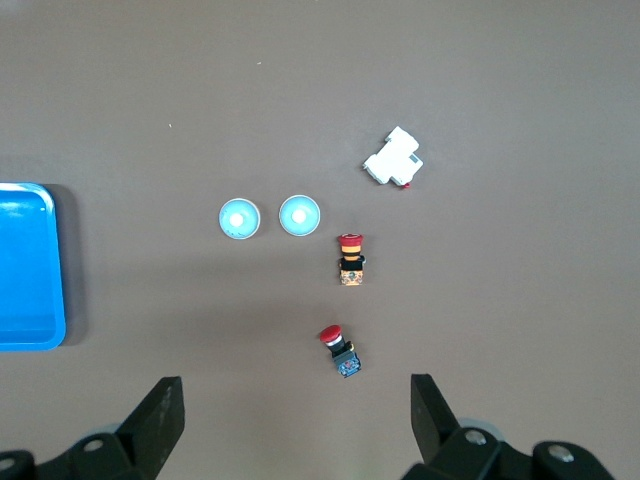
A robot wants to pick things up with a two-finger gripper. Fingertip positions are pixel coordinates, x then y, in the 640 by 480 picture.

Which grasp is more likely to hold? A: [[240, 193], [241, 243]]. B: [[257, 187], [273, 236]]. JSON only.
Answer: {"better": "A", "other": "slips"}

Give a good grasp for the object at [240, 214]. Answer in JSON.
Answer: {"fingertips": [[234, 193], [249, 243]]}

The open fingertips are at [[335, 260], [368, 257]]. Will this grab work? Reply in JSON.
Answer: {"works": true}

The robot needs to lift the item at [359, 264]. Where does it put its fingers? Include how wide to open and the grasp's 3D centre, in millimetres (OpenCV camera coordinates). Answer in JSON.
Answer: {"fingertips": [[334, 259], [369, 257]], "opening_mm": 55, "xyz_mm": [47, 27, 614]}

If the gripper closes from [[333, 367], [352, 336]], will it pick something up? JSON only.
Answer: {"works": true}

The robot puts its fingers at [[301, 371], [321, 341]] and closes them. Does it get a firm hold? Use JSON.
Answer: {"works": false, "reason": "finger_hits_object"}

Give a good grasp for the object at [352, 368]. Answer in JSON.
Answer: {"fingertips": [[326, 356], [357, 339]]}

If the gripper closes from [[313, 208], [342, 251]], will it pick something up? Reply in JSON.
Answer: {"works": false, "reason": "finger_hits_object"}

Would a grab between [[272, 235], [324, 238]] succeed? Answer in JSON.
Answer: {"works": false, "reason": "slips"}

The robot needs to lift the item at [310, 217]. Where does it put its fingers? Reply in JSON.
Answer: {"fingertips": [[284, 194], [316, 235]]}

